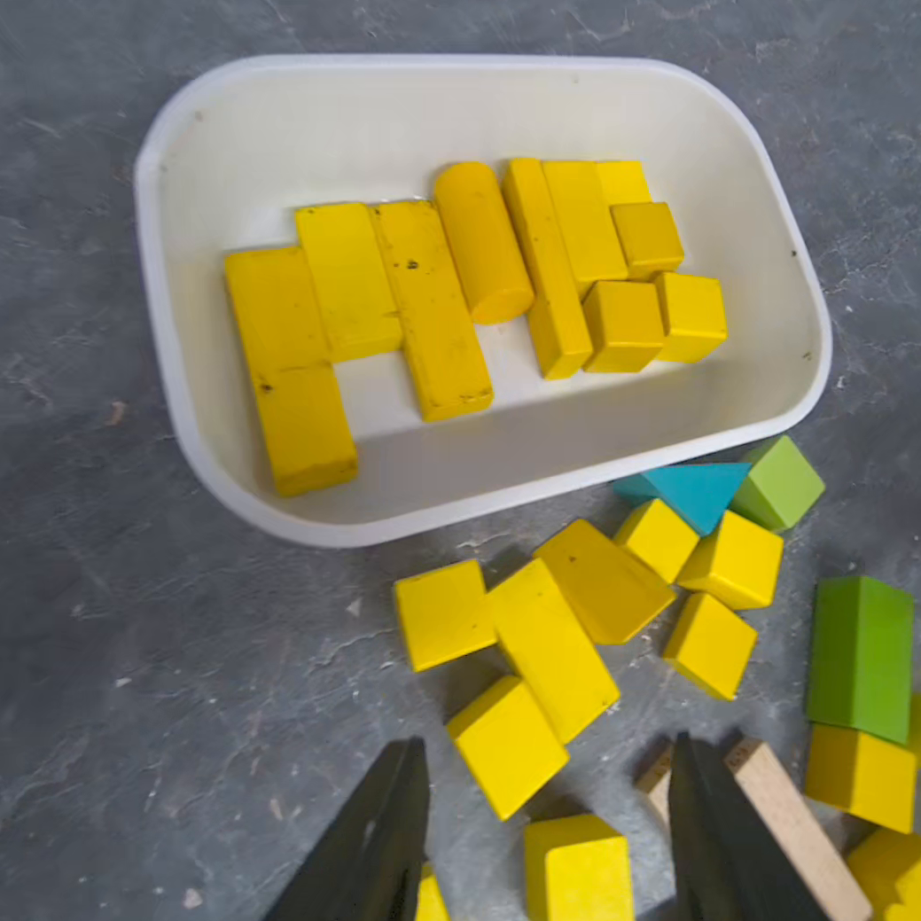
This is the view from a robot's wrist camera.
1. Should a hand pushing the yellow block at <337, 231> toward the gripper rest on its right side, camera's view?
no
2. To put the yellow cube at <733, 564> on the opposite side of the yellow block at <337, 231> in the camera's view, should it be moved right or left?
left
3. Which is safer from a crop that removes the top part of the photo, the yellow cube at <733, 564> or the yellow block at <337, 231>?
the yellow cube
